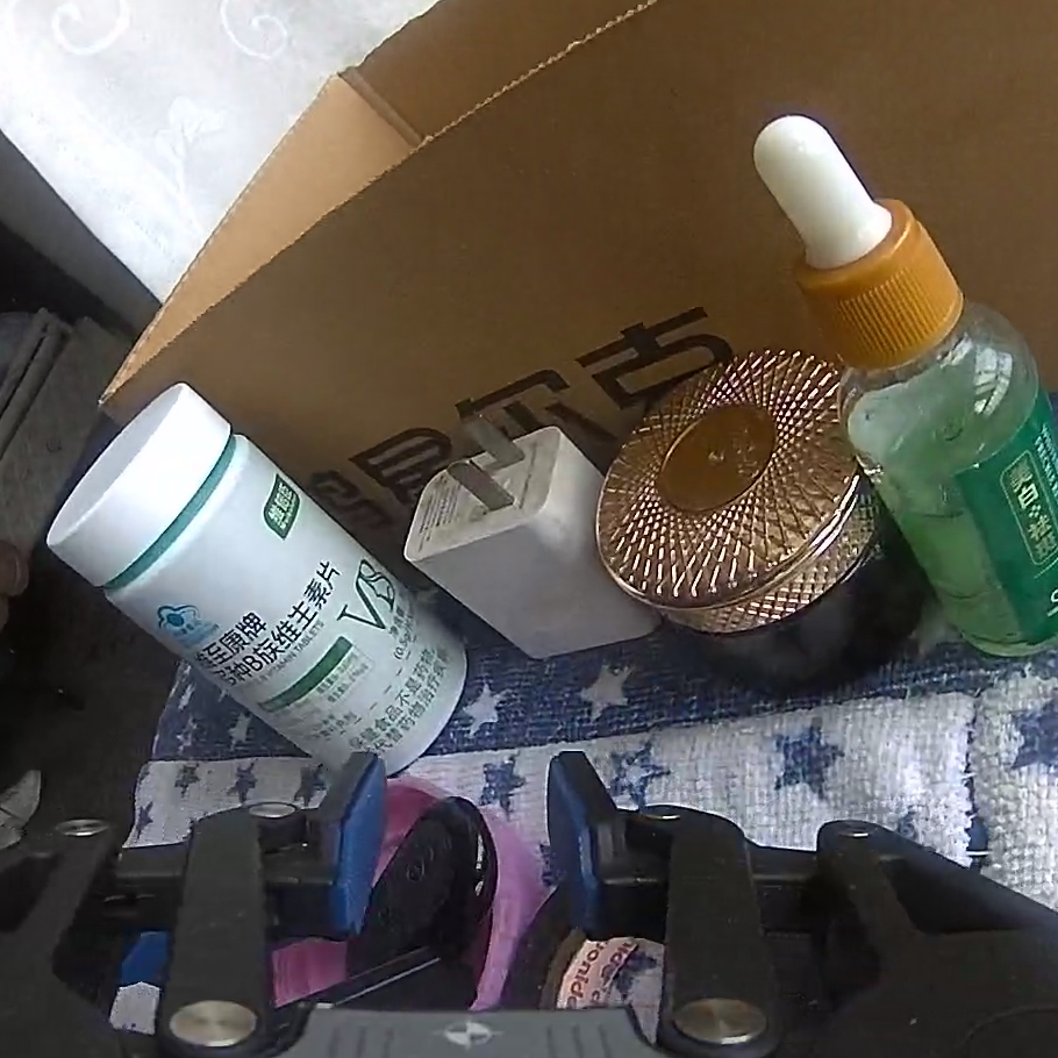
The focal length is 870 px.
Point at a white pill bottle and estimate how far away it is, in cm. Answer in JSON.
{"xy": [187, 524], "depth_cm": 18.2}
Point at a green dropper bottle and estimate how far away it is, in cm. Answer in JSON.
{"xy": [950, 424], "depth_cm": 10.5}
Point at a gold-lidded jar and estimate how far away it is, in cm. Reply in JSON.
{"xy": [743, 520], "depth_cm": 14.0}
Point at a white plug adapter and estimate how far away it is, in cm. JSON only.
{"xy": [505, 530], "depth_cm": 17.9}
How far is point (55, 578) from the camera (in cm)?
192.0
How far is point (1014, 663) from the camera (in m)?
0.130
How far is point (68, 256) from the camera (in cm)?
200.3
